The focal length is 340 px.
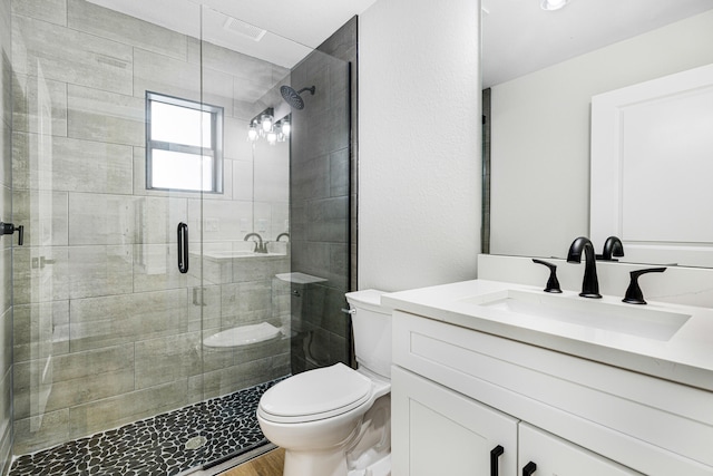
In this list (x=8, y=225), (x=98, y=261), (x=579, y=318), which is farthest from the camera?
(x=98, y=261)

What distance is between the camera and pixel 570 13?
3.90ft

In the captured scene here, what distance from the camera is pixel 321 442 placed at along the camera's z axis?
1279 mm

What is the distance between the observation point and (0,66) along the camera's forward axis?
4.66ft

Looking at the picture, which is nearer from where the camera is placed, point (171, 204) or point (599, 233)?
point (599, 233)

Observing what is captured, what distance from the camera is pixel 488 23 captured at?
55.1 inches

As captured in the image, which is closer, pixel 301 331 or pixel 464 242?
pixel 464 242

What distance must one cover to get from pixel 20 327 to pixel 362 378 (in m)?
1.65

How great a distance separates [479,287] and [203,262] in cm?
150

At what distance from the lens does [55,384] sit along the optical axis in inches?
67.4

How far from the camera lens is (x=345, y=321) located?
2.12 meters

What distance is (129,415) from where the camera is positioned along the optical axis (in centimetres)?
192

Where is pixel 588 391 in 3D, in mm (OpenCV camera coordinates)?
(446, 295, 650)

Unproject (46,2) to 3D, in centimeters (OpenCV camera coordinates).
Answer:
(-152, -116, 166)

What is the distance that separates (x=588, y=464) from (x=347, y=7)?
2.25 m

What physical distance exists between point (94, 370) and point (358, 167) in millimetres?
1838

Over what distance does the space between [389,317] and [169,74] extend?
180cm

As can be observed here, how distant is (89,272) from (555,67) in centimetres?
234

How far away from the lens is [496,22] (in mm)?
1381

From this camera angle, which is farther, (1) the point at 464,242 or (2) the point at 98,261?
(2) the point at 98,261

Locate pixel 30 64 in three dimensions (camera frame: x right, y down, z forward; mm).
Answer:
(-1544, -823, 1604)

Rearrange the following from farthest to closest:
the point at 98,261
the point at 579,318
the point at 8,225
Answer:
the point at 98,261
the point at 8,225
the point at 579,318

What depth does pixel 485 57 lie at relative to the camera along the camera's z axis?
4.64ft
